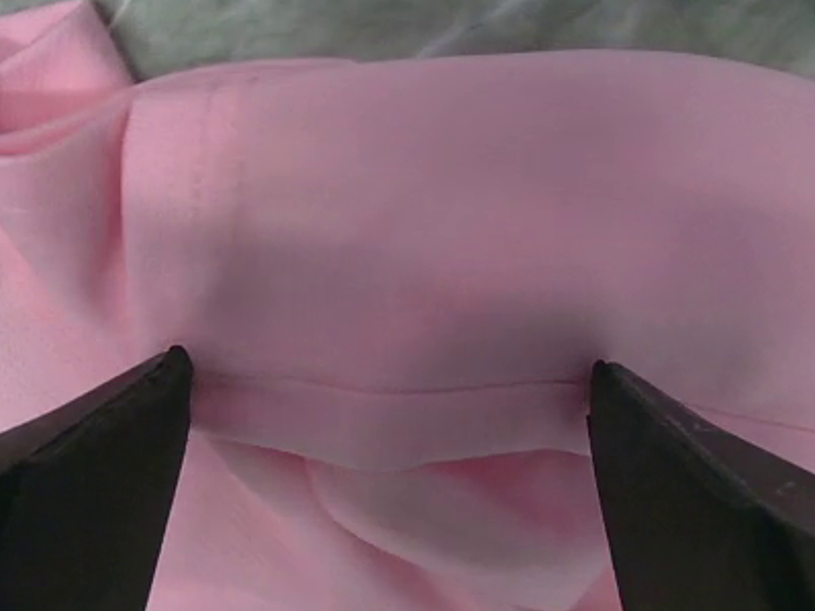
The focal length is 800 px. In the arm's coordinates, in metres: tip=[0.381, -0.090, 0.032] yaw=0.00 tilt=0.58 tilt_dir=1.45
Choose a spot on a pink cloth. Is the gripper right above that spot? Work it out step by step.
Pink cloth: at (393, 256)
Spot straight below the gripper: (388, 376)
Error right in the image ≈ 0.001 m
Error up in the image ≈ 0.023 m
Image right, in the arm's axes = (cos(yaw), sin(yaw)) = (cos(0.00), sin(0.00)) = (1.000, 0.000)
Image up, in the arm's axes = (-sin(yaw), cos(yaw)) = (0.000, 1.000)
Move = error right × image right + error up × image up = 0.001 × (1.000, 0.000) + 0.023 × (0.000, 1.000) = (0.001, 0.023) m
New position = tip + move = (0.381, -0.090) + (0.001, 0.023) = (0.382, -0.067) m
Length of the move = √(0.001² + 0.023²) = 0.023 m
Lined up (within 0.02 m)? 0.023 ≥ 0.02, so no
